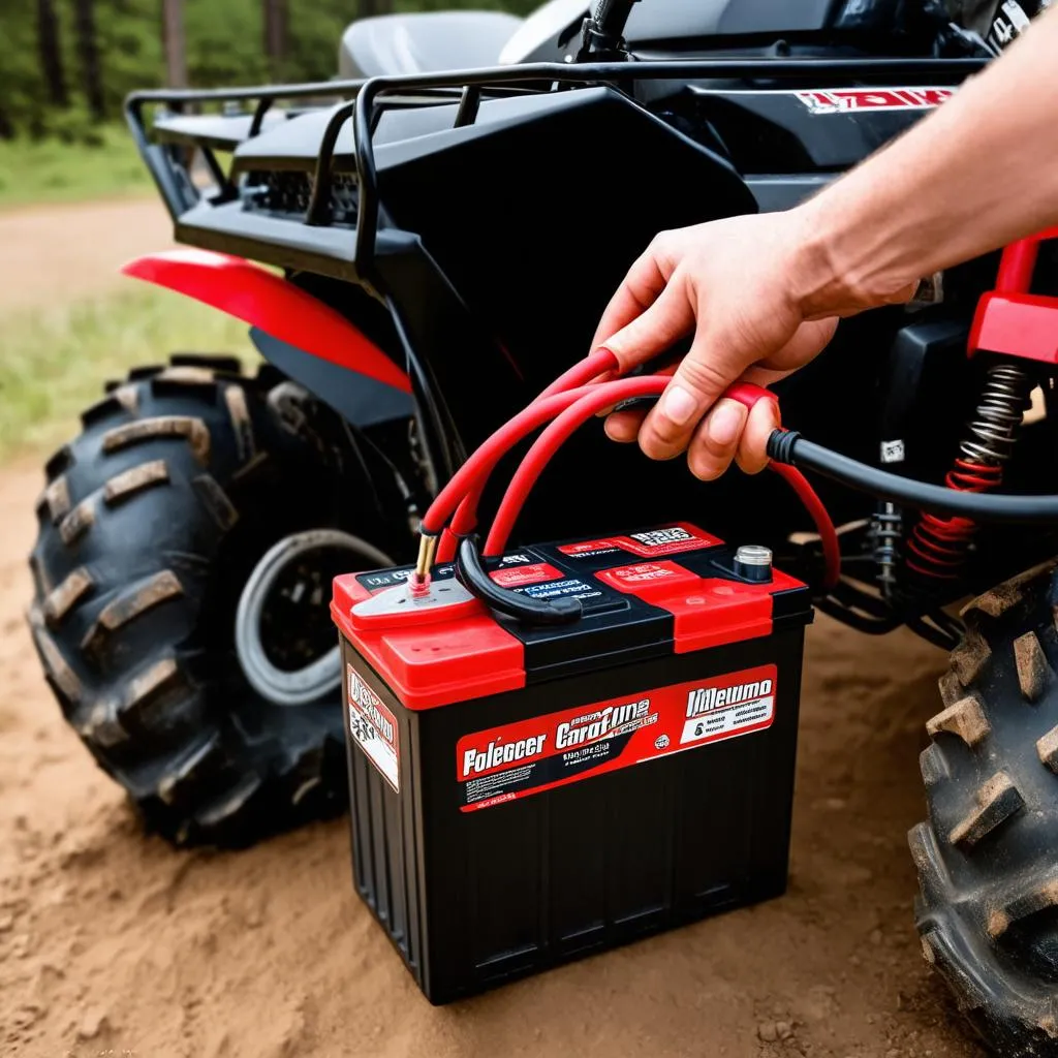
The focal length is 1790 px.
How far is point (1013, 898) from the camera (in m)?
1.267
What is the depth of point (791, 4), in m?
1.538
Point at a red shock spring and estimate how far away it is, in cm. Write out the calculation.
Pixel: (973, 471)
Endpoints: (927, 574), (1020, 365)
Size in pixels = sqrt((1020 - 927)^2 + (574 - 365)^2) = 229 px
True size: about 18.0 cm
Distance from the camera = focal length * true size / size in pixels = 1790 * 18.0 / 229 = 140.7 cm
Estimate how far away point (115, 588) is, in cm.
175.3
